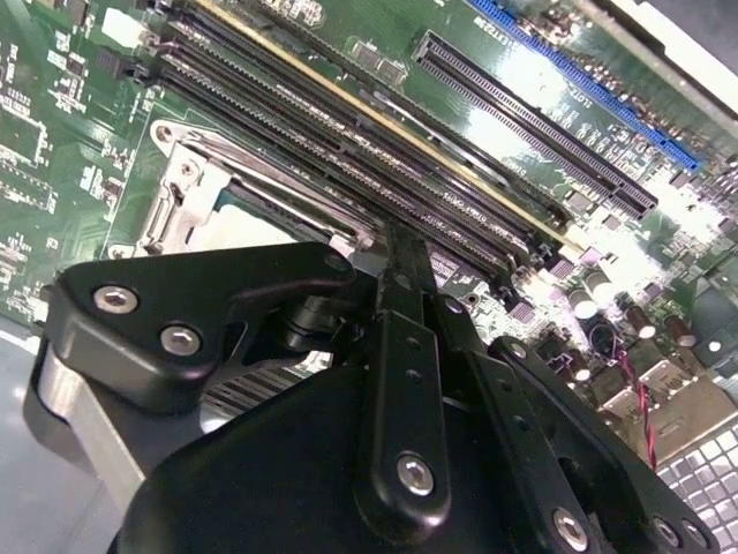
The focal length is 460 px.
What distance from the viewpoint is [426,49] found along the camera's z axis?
127mm

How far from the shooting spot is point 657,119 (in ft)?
0.360

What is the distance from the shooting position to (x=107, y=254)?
18.3 centimetres

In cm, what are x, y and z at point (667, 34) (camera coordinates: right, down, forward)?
(4.7, -3.7, 7.0)

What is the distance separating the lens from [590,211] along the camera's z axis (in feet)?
0.516

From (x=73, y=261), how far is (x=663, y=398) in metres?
0.245

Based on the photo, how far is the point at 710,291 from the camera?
0.170 meters

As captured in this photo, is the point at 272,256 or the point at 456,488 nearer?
the point at 456,488

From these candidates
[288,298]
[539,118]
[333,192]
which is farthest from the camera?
[333,192]

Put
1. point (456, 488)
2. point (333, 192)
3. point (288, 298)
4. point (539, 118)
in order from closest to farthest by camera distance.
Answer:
point (456, 488)
point (288, 298)
point (539, 118)
point (333, 192)

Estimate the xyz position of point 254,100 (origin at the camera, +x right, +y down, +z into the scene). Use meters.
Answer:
(-0.036, -0.056, 0.146)

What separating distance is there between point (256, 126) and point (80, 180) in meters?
0.073

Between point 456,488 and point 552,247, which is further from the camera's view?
point 552,247

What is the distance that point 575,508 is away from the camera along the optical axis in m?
0.069

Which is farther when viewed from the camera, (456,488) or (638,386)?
(638,386)

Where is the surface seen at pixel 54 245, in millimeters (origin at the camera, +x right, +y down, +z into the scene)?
(-126, -12, 182)

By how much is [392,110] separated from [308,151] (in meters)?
0.031

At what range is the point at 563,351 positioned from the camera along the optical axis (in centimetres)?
17.9

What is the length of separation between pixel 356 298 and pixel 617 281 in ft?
0.371

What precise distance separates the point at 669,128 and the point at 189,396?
0.122 meters

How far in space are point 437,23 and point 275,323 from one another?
0.323 ft

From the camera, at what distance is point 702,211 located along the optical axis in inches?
6.16

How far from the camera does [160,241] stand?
0.564 ft
